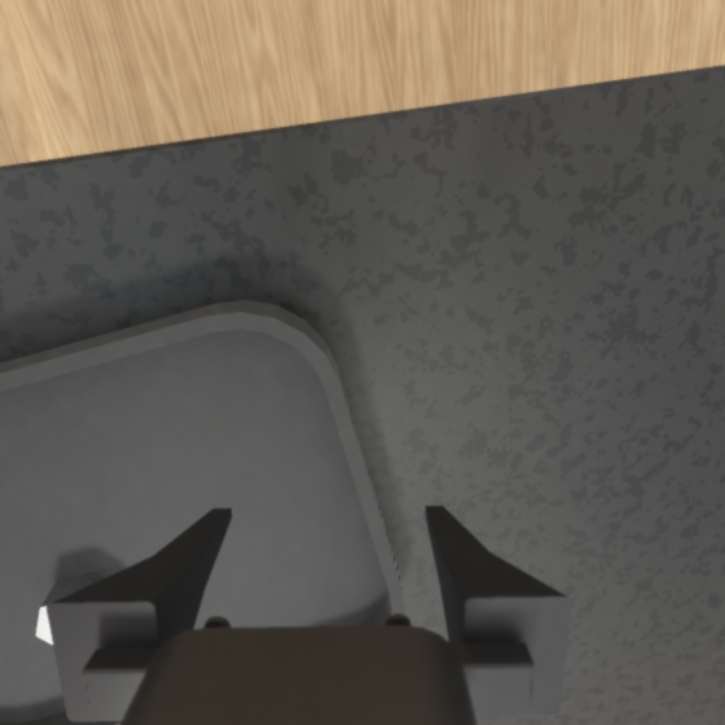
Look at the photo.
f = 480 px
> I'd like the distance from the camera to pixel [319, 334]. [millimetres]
214 mm
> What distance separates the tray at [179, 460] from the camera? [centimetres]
22.6 cm
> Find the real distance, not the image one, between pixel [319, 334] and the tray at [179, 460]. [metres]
0.089 m
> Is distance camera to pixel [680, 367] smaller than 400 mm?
yep
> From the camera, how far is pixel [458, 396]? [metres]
0.234 m
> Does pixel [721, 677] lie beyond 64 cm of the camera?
nope
